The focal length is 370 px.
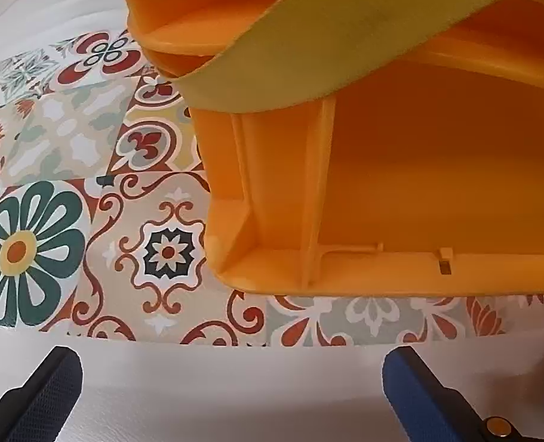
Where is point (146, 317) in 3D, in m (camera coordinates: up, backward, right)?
(-0.042, -0.150, -0.055)

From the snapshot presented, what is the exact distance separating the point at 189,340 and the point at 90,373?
0.048 metres

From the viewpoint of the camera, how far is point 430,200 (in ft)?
0.378

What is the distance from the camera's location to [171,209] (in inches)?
7.07

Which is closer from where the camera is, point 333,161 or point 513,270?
point 333,161

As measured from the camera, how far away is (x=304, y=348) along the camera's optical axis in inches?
5.59

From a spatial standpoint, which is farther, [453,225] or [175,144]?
[175,144]

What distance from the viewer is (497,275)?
0.457 feet

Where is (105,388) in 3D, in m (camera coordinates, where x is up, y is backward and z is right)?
(-0.071, -0.132, -0.069)

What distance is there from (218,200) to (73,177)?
10.8 centimetres

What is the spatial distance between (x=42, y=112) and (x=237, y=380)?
0.244 metres

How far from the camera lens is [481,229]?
12.8 cm

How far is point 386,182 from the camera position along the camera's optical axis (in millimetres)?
109

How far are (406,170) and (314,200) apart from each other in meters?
0.034

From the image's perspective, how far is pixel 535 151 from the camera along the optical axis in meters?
0.091

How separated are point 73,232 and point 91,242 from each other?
0.015m

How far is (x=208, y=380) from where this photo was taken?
13.5 centimetres

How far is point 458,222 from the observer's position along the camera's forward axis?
126 millimetres

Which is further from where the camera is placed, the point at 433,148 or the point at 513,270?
the point at 513,270

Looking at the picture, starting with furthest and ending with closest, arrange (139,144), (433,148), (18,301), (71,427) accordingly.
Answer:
(139,144)
(18,301)
(71,427)
(433,148)

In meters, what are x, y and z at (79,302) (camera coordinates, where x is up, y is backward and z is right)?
(-0.038, -0.153, -0.091)

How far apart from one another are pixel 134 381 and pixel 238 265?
2.60 inches

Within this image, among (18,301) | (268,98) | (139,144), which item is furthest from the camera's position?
(139,144)
